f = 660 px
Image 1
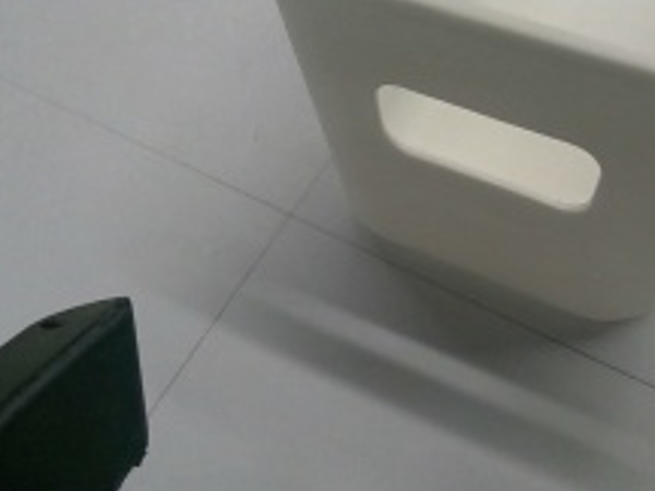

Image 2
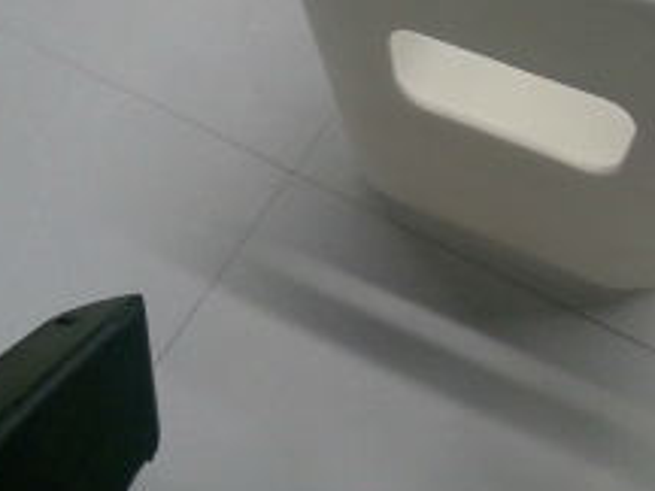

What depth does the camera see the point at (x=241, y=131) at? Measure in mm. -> 192
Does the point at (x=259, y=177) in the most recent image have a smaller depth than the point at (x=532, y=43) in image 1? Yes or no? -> no
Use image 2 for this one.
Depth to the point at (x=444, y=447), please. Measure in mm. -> 146
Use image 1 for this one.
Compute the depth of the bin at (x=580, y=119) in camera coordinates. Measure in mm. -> 94
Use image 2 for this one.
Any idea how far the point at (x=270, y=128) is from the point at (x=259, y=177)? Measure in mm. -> 16
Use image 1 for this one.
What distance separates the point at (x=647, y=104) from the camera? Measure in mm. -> 84
